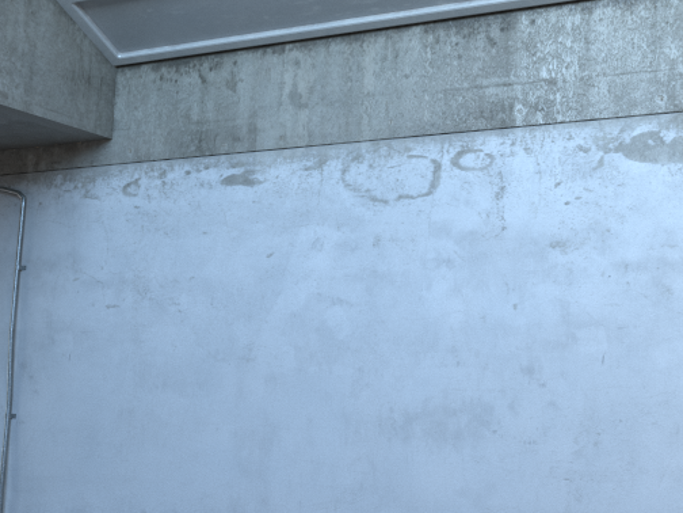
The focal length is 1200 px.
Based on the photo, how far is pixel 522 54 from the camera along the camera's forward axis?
183 inches

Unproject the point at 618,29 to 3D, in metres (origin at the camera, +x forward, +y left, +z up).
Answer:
(4.46, -1.04, 0.85)

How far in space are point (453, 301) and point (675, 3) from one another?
139 cm

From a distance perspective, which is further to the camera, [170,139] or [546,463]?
[170,139]

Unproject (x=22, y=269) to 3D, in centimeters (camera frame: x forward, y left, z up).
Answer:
(578, 153, -6)

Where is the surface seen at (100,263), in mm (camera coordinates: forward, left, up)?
(5554, 1108, -33)

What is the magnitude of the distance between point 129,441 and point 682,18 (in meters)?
2.93

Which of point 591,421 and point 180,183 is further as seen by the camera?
point 180,183

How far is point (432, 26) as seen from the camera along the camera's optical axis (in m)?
4.85

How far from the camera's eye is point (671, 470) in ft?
13.7

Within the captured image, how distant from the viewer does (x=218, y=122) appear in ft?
17.5

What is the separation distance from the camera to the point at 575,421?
437cm

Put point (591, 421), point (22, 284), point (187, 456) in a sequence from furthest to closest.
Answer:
point (22, 284)
point (187, 456)
point (591, 421)

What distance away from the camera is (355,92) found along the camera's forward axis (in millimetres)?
4992

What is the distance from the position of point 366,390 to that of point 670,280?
1.28m

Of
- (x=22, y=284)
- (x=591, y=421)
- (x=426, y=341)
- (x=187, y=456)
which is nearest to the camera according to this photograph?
(x=591, y=421)

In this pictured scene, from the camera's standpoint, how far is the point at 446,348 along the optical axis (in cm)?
466

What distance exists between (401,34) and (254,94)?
29.2 inches

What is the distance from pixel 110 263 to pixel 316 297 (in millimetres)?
1116

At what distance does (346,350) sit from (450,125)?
3.27ft

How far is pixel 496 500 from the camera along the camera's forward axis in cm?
448

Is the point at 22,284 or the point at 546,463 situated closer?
the point at 546,463

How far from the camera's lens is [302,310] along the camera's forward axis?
499 centimetres
